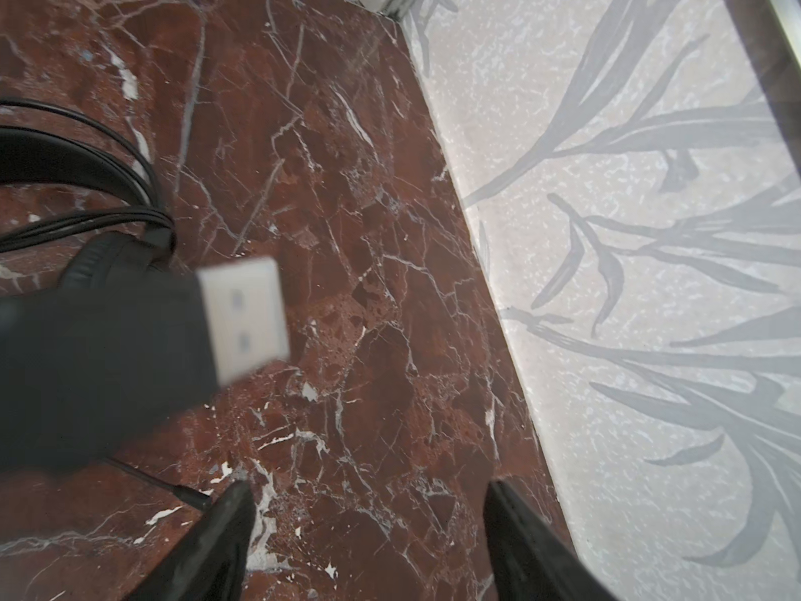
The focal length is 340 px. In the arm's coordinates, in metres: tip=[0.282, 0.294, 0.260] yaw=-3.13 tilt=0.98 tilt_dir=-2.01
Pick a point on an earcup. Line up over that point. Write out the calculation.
Earcup: pixel (115, 259)
Going straight down, the gripper lands at: (201, 465)
Gap right in the image: about -0.084 m
Gap up in the image: about 0.114 m
Image right, in the arm's axes = (cos(yaw), sin(yaw)) = (cos(-3.13), sin(-3.13)) = (-1.000, -0.012)
Image up, in the arm's axes = (-sin(yaw), cos(yaw)) = (0.012, -1.000)
Move = gap right * image right + gap up * image up = -0.084 * (-1.000, -0.012) + 0.114 * (0.012, -1.000) = (0.085, -0.113) m
Target = tip + move = (0.282, 0.294) + (0.085, -0.113) = (0.367, 0.181) m
Distance to move = sqrt(0.085^2 + (-0.113)^2) = 0.141 m
Already lined up (within 0.02 m)? 0.141 >= 0.02, so no
